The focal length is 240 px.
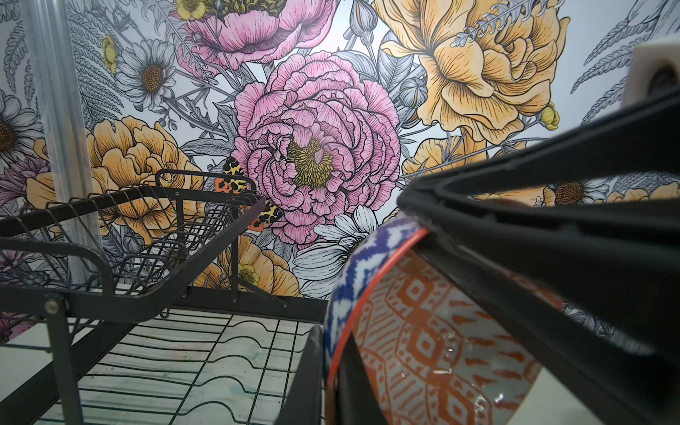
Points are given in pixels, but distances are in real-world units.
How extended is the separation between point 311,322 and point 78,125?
58.6 centimetres

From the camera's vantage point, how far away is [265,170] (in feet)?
1.603

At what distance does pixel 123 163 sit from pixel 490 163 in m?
0.652

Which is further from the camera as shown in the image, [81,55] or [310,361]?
[81,55]

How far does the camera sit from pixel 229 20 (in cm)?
42.8

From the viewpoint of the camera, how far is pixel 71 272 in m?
0.514

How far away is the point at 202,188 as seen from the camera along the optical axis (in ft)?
1.657

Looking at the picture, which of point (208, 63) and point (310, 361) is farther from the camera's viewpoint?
point (208, 63)

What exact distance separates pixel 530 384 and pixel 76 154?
28.86 inches

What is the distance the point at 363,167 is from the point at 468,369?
1.257ft

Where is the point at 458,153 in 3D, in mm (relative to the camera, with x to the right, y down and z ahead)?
(244, -95, 461)

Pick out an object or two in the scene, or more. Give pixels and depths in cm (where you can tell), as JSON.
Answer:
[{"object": "patterned bowl", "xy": [424, 332]}, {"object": "dish rack", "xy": [110, 306], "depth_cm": 14.0}]

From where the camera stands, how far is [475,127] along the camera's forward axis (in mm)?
449

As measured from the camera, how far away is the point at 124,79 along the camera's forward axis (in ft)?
1.501

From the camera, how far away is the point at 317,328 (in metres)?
0.093

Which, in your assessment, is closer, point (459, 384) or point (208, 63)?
point (459, 384)

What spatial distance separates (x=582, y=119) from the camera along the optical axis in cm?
43.5

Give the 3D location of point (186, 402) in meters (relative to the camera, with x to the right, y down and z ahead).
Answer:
(-0.192, 0.242, 0.312)
